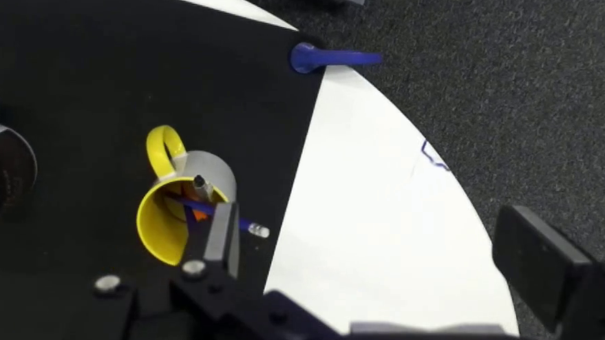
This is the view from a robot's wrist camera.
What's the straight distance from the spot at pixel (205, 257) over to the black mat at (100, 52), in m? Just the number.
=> 0.385
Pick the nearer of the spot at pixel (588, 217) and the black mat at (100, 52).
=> black mat at (100, 52)
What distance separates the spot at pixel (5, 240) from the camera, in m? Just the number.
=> 0.477
